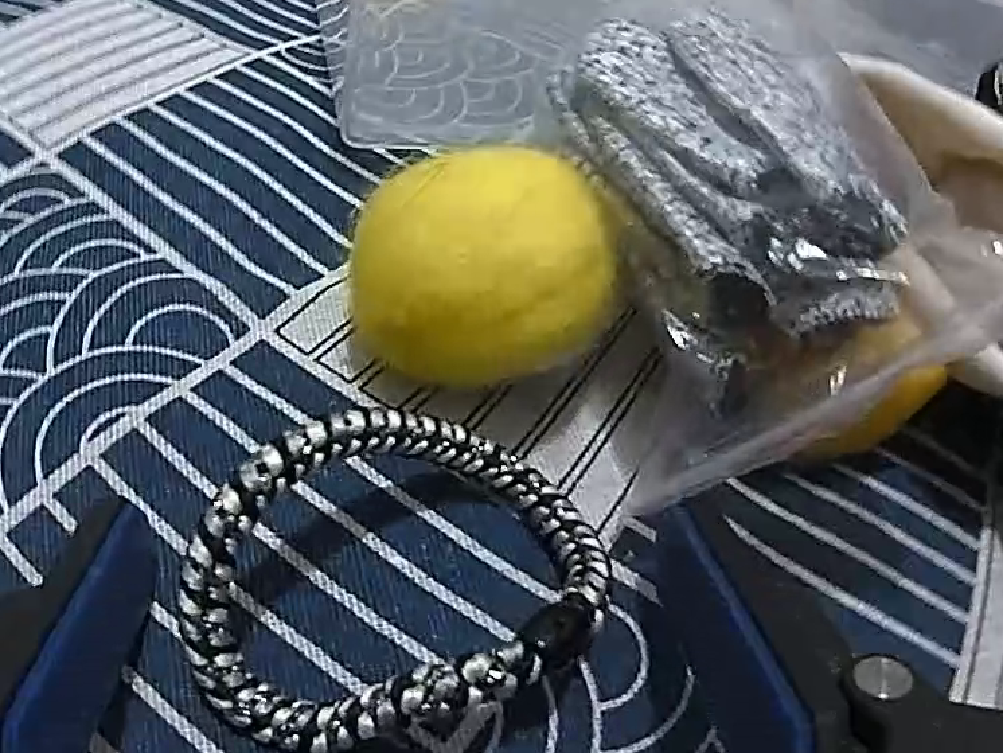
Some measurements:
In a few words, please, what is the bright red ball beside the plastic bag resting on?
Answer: The ball is yellow, and it's on patterned cloth.
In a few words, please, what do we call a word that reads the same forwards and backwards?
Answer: A palindrome.
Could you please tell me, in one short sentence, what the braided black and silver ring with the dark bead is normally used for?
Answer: It looks like a bracelet, which is normally worn around the wrist as jewellery.
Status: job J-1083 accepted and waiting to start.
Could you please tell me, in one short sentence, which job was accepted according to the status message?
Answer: The accepted job is J-1083.
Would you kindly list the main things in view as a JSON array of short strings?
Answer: ["round fuzzy object", "braided bracelet", "clear plastic bag", "folded grey fabric", "patterned cloth", "gripper jaws"]
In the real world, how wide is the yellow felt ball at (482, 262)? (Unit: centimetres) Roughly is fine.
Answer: To grasp the yellow felt ball at (482, 262), the gripper must open about 5 cm.
